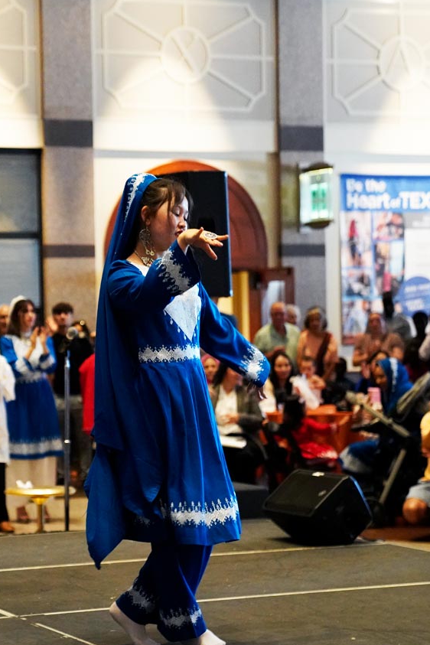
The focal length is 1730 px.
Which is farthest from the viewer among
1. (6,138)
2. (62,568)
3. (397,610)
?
(6,138)

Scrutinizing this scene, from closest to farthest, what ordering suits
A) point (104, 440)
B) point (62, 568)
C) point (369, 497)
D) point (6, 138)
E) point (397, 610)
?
point (104, 440) < point (397, 610) < point (62, 568) < point (369, 497) < point (6, 138)

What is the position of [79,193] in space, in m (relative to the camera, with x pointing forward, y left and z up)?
(17.65, 1.37, 1.32)

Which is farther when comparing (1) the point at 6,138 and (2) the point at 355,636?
(1) the point at 6,138

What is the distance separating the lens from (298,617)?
6.55 metres

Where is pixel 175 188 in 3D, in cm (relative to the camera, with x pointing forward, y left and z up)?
(569, 13, 44)

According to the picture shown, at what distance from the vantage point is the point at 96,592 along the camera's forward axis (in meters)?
7.40

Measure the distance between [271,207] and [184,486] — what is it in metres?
13.5

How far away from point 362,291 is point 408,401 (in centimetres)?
780

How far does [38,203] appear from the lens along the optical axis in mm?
17783

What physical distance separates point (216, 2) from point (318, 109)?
64.0 inches

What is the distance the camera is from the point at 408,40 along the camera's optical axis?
64.1 ft

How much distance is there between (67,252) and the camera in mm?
17586

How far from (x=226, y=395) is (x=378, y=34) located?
7933 millimetres

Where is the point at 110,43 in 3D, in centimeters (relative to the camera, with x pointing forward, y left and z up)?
(1789, 108, 287)

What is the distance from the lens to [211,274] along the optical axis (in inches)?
382

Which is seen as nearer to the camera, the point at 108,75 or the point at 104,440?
the point at 104,440

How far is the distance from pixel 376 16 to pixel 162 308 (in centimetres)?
1437

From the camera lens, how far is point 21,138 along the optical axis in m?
17.5

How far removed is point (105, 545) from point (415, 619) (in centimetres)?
149

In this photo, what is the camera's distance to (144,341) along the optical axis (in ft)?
18.6

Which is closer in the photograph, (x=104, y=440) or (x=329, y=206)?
(x=104, y=440)

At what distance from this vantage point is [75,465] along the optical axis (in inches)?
572
